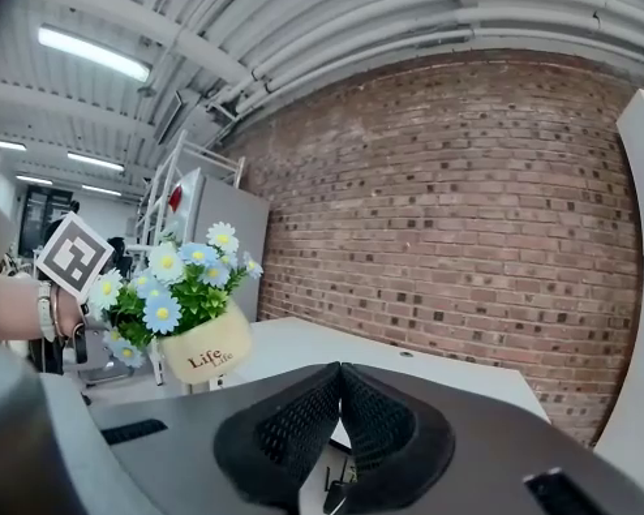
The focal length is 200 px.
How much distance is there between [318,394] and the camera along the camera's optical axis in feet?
0.26

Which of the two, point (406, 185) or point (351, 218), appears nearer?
point (406, 185)

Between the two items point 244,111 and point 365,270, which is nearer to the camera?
point 365,270

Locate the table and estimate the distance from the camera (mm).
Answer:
(460, 374), 529 mm

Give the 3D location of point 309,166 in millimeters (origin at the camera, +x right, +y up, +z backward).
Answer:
(-90, 614, -1282)

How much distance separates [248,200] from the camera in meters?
1.23

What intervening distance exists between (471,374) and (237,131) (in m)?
2.88

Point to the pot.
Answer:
(202, 348)

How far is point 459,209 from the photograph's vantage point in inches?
28.83

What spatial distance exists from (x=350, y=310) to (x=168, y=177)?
154.5cm

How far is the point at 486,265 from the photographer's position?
64.5 cm

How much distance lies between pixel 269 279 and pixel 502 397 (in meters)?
1.40

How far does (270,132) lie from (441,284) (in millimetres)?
1826

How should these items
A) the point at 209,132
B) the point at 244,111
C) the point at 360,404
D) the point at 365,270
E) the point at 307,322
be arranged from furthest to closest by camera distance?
the point at 209,132 > the point at 244,111 > the point at 307,322 > the point at 365,270 > the point at 360,404

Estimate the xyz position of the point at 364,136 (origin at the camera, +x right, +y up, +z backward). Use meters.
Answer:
(0.235, 0.717, -1.055)

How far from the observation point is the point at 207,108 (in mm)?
1648

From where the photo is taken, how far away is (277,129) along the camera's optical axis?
1588 mm

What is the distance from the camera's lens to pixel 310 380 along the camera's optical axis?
84 mm

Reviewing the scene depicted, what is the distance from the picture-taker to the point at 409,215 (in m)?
0.86
